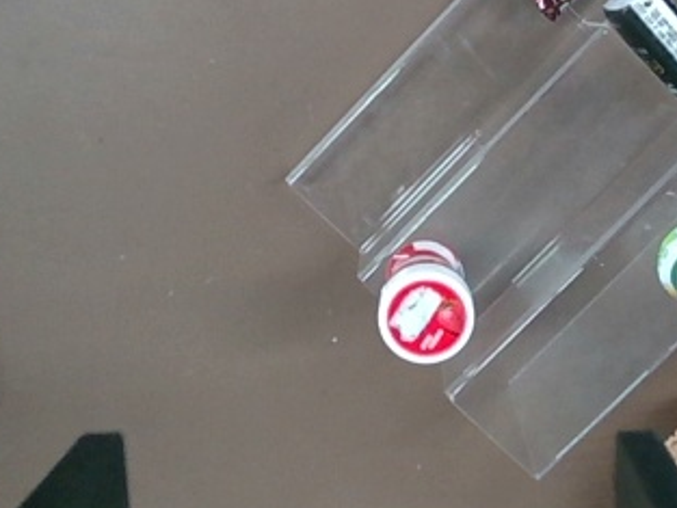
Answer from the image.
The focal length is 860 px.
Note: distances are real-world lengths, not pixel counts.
* **straight-line distance the spot at pixel <143, 262> to the spot at pixel <191, 9>:** 0.18 m
* **the spot at pixel <83, 295> camera distance:** 0.65 m
* **camera distance difference the spot at pixel <143, 262> vs the spot at pixel <652, 243>:** 0.09 m
